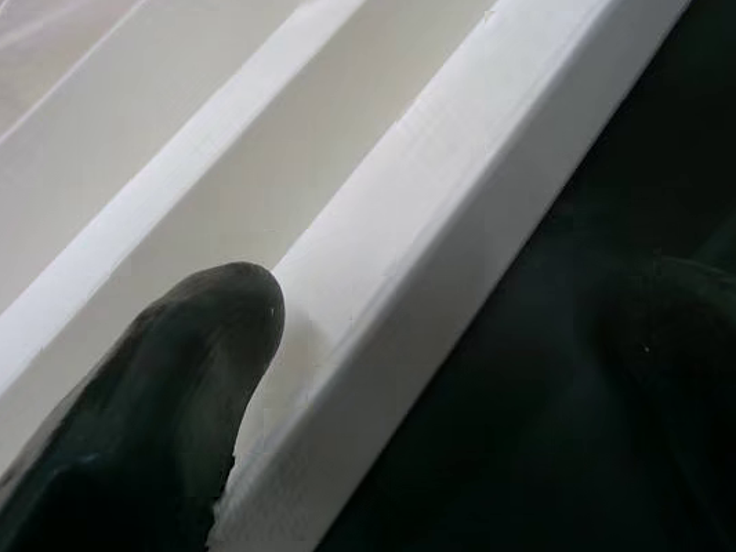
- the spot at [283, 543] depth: 88 millimetres.
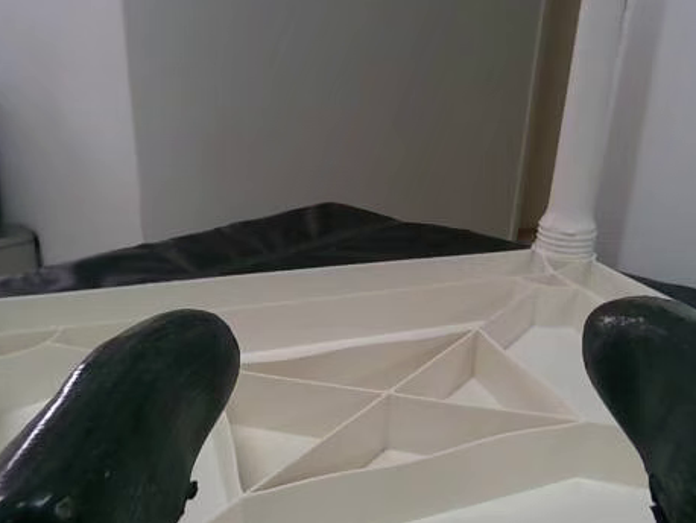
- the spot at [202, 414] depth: 88 millimetres.
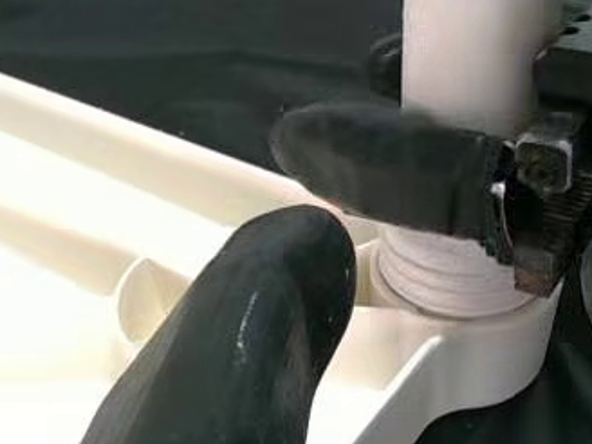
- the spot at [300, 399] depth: 75 millimetres.
